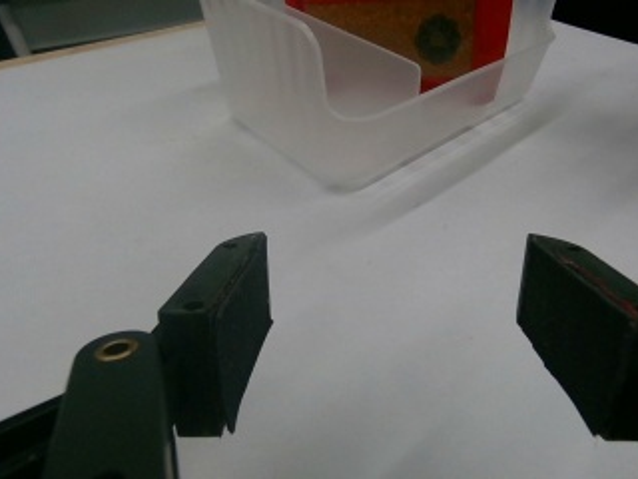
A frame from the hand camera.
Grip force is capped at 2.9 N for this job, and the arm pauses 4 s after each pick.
Please verify whether the lens is less than 0.4 m from the tray seen at 329,140. Answer: Yes
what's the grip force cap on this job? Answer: The grip force is capped at 2.9 N.
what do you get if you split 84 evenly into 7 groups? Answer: Each group gets 12.
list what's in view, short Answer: gripper fingers, plastic bin, red and brown item, white tabletop
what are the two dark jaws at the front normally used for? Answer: gripping and holding objects
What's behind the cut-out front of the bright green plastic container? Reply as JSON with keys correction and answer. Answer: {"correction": "the container is translucent white, not green", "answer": "a red-edged item with a brown face and a dark round spot"}
